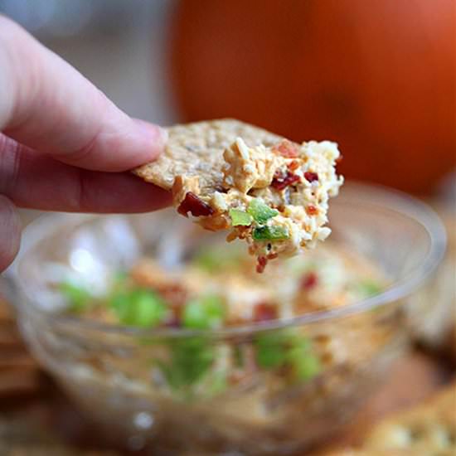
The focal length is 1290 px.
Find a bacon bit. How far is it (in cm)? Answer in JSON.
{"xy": [194, 206], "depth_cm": 29.3}
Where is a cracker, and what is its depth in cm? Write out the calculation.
Location: (249, 184)
Edges: (160, 156), (327, 209)
Size in pixels = sqrt((327 - 160)^2 + (209 - 156)^2) = 175 px
Real size: about 4.1 cm
Depth = focal length * real size / size in pixels = 1290 * 4.1 / 175 = 30.2 cm
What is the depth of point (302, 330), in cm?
39.6
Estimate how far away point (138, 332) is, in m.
0.39
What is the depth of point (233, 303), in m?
0.43
